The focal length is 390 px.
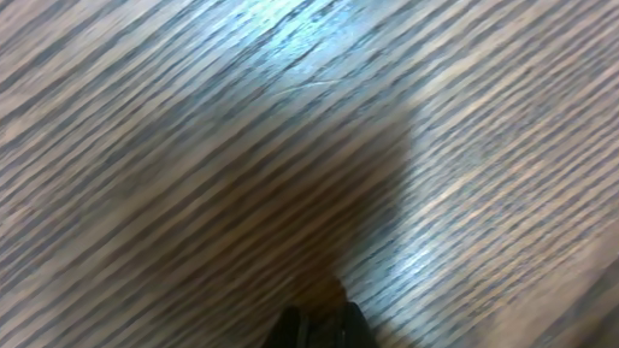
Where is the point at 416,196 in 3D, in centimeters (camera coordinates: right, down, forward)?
(2.5, 0.6, 9.3)

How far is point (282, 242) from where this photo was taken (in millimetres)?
93

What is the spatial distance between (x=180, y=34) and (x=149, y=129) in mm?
22

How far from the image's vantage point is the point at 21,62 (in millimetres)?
84

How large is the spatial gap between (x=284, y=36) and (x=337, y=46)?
0.039ft

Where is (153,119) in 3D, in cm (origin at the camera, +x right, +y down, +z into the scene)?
(-3.4, -1.2, 8.7)

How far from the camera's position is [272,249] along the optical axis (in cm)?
9.3

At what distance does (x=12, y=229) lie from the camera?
8.9 cm

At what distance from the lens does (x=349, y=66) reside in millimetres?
88

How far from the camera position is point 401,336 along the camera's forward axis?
0.321ft

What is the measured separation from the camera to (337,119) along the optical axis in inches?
3.52

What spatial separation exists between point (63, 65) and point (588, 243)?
13.1 cm

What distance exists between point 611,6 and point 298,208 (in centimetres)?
8.6

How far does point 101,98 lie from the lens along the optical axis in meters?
0.09

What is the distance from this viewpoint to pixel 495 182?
0.307ft

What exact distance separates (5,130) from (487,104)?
108 mm

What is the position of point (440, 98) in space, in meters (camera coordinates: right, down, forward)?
(0.030, -0.017, 0.090)
